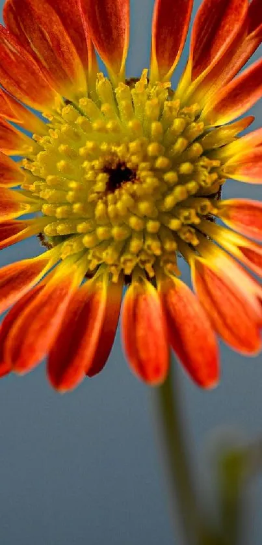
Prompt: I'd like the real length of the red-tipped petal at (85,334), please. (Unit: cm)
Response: 1.2 centimetres

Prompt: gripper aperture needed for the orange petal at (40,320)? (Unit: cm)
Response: 0.4 centimetres

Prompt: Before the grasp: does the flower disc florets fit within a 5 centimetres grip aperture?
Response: yes

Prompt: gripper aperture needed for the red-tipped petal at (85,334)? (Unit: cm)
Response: 0.5 centimetres

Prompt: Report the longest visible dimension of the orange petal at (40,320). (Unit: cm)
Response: 1.2 centimetres

